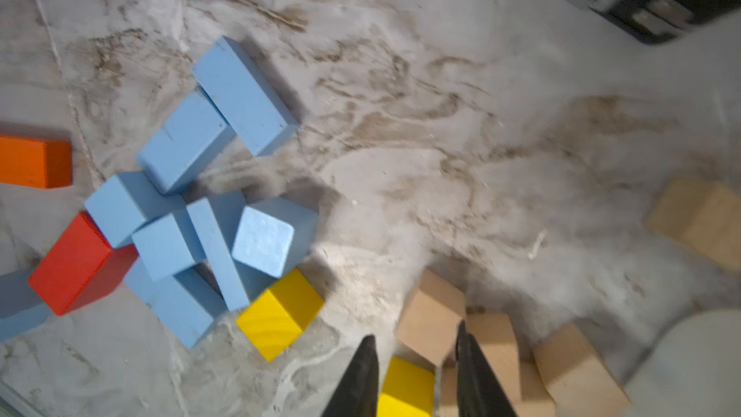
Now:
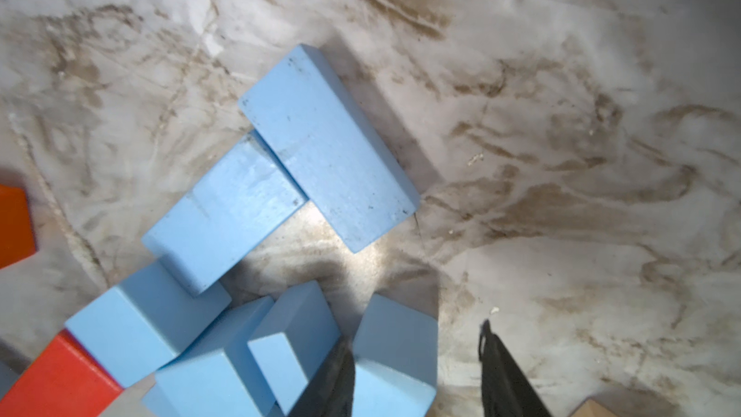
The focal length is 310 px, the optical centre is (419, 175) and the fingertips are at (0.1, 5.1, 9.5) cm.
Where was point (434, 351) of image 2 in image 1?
[314, 234]
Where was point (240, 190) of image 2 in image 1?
[190, 121]
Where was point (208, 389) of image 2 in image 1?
[162, 242]
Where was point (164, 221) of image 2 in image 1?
[147, 145]
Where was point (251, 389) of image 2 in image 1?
[188, 241]
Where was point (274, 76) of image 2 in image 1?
[209, 54]
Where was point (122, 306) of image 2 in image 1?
[117, 187]
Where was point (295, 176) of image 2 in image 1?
[221, 110]
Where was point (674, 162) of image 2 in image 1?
[444, 92]
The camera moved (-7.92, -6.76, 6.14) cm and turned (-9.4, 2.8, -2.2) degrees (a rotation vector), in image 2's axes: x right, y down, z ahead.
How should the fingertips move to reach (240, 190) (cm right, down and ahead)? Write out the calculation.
Same point in image 1: (190, 121)
Lens distortion: small
With the camera's turn undone = (190, 121) rotated by (9.4, -2.8, 2.2) degrees = (157, 53)
Parallax in y = 53 - 190 = -137 px
Pixels from centre = 53 - 175 = -122 px
Depth = (focal length · move down - pixels from centre · move ahead) / parallax = (310 · (-6.76) - (-122) · 6.14) / (-137) = (-2095.6 - (-749.08)) / (-137) = -1346.52 / (-137) = 9.8 cm
Right of the camera = (x - centre x) · depth / focal length = (240 - 419) · 9.8 / 310 = -5.7 cm
Down from the camera = (y - centre y) · depth / focal length = (190 - 175) · 9.8 / 310 = 0.5 cm
Offset = (right, down, depth) - fingertips = (-5.7, 0.5, 9.8) - (0.1, 5.1, 9.5) = (-5.8, -4.6, 0.3) cm
Between the fingers? no
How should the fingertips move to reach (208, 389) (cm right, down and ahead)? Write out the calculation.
Same point in image 1: (162, 242)
Lens distortion: small
With the camera's turn undone = (162, 242) rotated by (9.4, -2.8, 2.2) degrees = (139, 182)
Parallax in y = 182 - 389 = -207 px
Pixels from centre = 182 - 175 = 7 px
Depth = (focal length · move down - pixels from centre · move ahead) / parallax = (310 · (-6.76) - 7 · 6.14) / (-207) = (-2095.6 - 42.98) / (-207) = -2138.58 / (-207) = 10.3 cm
Right of the camera ≈ -7.0 cm
Down from the camera ≈ 6.6 cm
Offset = (right, down, depth) - fingertips = (-7.0, 6.6, 10.3) - (0.1, 5.1, 9.5) = (-7.1, 1.5, 0.8) cm
Between the fingers? no
